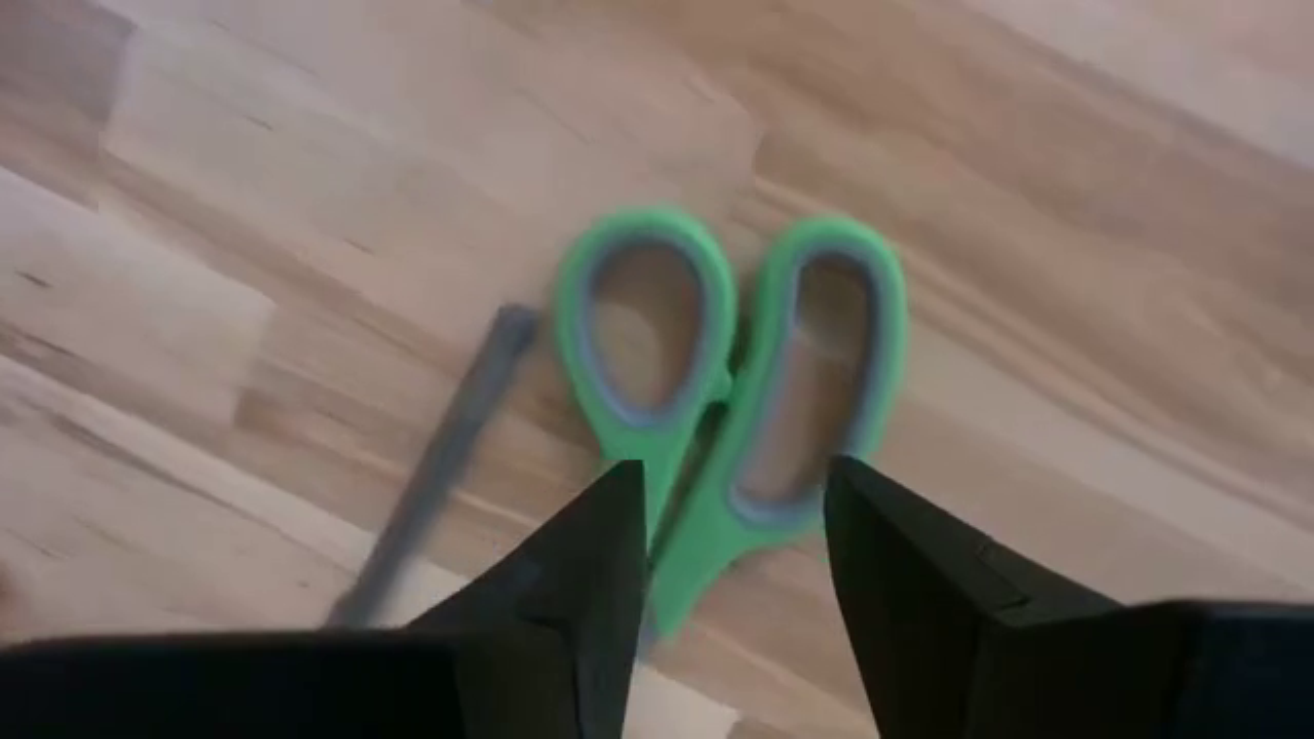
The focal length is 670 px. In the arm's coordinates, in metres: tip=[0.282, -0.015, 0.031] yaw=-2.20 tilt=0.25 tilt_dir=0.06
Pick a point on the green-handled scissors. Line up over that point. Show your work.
Green-handled scissors: at (723, 391)
Spot straight below the gripper: (743, 428)
Error right in the image ≈ -0.004 m
Error up in the image ≈ 0.008 m
Image right, in the arm's axes = (cos(yaw), sin(yaw)) = (cos(-2.20), sin(-2.20)) = (-0.589, -0.808)
Image up, in the arm's axes = (-sin(yaw), cos(yaw)) = (0.808, -0.589)
Move = error right · image right + error up · image up = -0.004 · (-0.589, -0.808) + 0.008 · (0.808, -0.589) = (0.009, -0.001) m
Goal = tip + move = (0.282, -0.015) + (0.009, -0.001) = (0.291, -0.016) m
Distance to move = √(0.009² + (-0.001)²) = 0.009 m
Lined up before the move (within 0.02 m)? 0.009 < 0.02, so yes
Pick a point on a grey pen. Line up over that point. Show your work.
Grey pen: at (438, 471)
Spot straight below the gripper: (743, 428)
Error right in the image ≈ -0.072 m
Error up in the image ≈ -0.014 m
Image right, in the arm's axes = (cos(yaw), sin(yaw)) = (cos(-2.20), sin(-2.20)) = (-0.589, -0.808)
Image up, in the arm's axes = (-sin(yaw), cos(yaw)) = (0.808, -0.589)
Move = error right · image right + error up · image up = -0.072 · (-0.589, -0.808) + (-0.014) · (0.808, -0.589) = (0.031, 0.066) m
Goal = tip + move = (0.282, -0.015) + (0.031, 0.066) = (0.313, 0.051) m
Distance to move = √(0.031² + 0.066²) = 0.073 m
Lined up before the move (within 0.02 m)? 0.073 ≥ 0.02, so no
